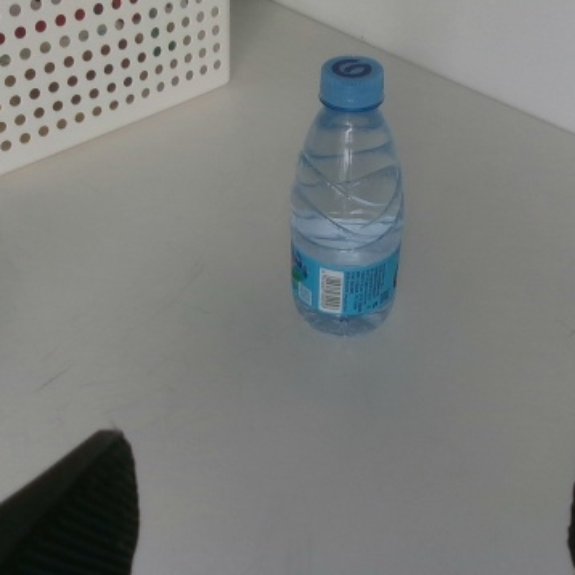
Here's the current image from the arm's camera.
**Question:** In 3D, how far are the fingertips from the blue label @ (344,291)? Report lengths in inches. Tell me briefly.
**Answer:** The distance separating the blue label @ (344,291) from the fingertips is 12.1 in.

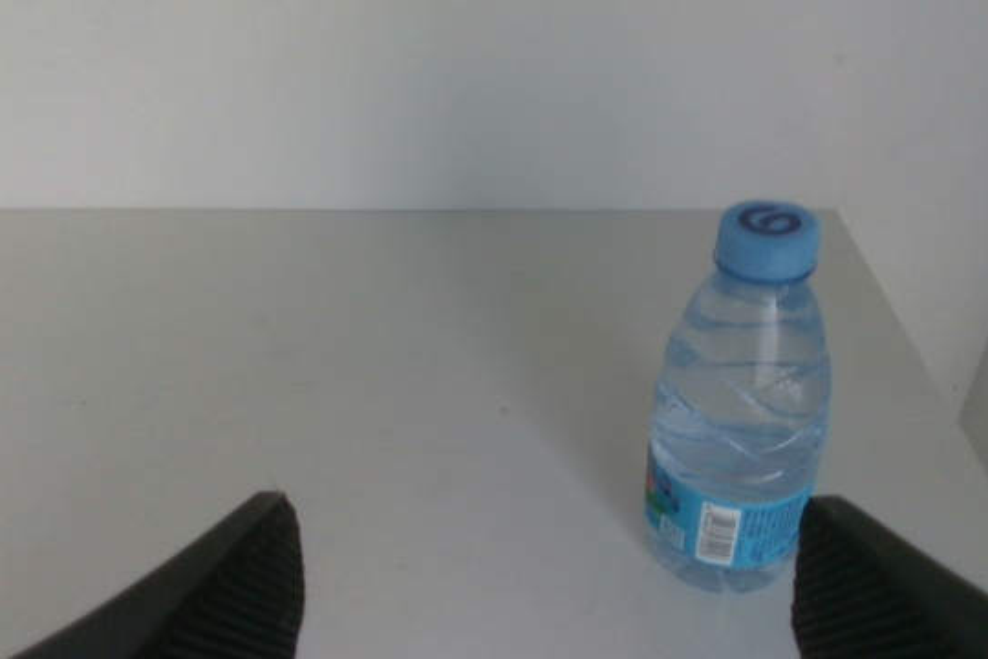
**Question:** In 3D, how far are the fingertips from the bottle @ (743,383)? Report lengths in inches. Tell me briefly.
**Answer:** The distance separating the bottle @ (743,383) from the fingertips is 7.2 in.

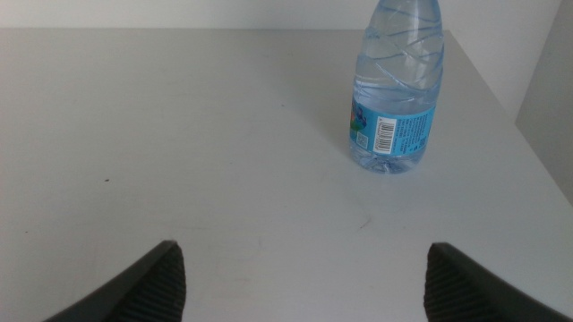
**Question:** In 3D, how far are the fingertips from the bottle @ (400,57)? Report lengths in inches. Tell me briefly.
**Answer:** The distance separating the bottle @ (400,57) from the fingertips is 8.3 in.

